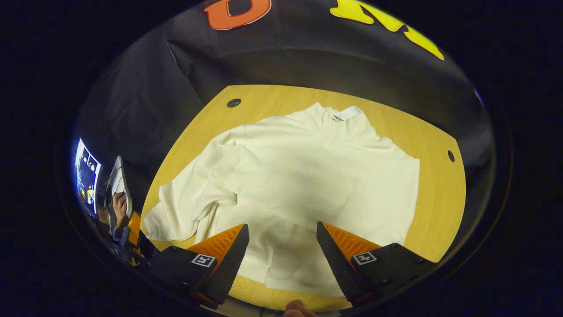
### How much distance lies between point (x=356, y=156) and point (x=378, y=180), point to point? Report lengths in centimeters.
approximately 7.9 centimeters

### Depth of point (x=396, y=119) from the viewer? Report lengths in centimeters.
approximately 33.4 centimeters

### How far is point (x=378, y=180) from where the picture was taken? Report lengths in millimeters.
approximately 244 millimeters

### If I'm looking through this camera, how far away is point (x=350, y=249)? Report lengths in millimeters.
approximately 78 millimeters

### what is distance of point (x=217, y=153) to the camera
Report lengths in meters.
approximately 0.311 meters

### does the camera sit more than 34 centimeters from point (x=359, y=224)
no

